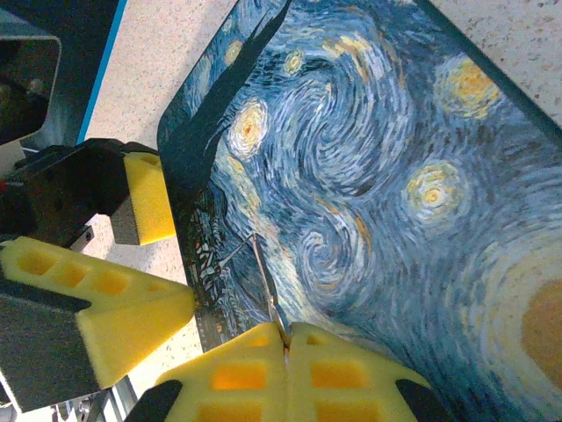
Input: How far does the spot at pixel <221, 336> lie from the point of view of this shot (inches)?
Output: roughly 4.9 inches
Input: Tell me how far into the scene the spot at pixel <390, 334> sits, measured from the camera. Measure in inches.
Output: roughly 3.2 inches
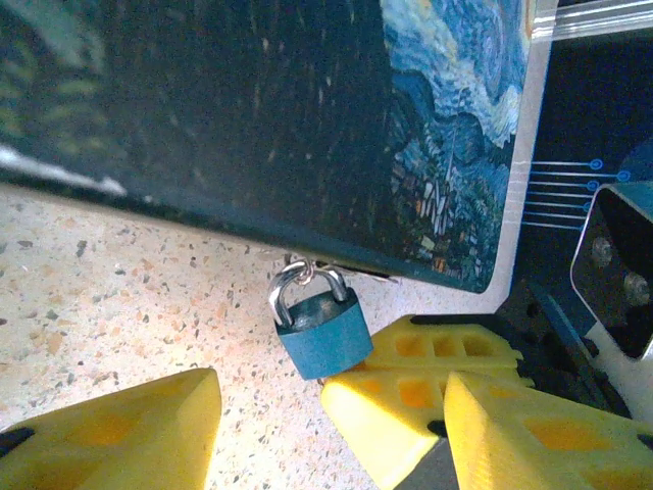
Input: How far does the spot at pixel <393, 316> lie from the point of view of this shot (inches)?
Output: roughly 10.6 inches
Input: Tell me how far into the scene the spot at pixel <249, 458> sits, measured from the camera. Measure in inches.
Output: roughly 6.6 inches
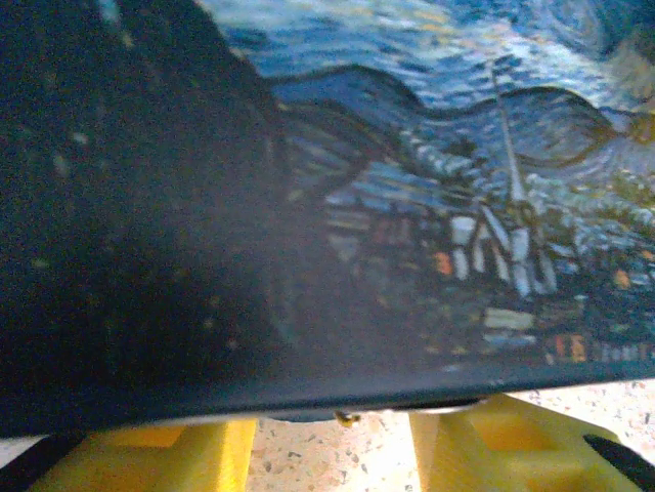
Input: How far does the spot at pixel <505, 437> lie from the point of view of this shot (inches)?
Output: roughly 2.8 inches
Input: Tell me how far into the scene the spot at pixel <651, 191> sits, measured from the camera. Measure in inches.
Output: roughly 2.7 inches
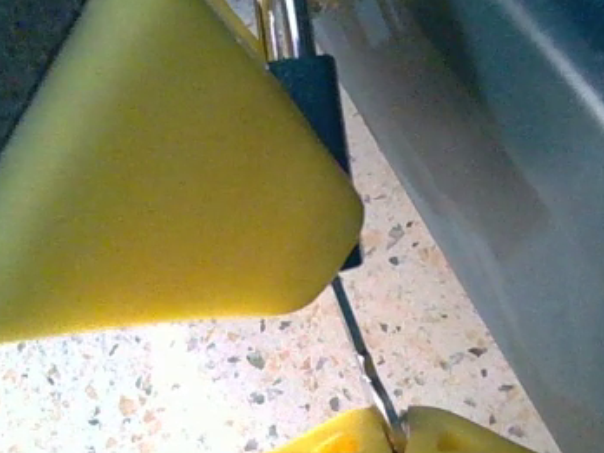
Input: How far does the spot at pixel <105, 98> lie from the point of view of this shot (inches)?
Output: roughly 2.0 inches
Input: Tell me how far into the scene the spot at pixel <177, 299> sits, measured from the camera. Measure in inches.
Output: roughly 2.6 inches
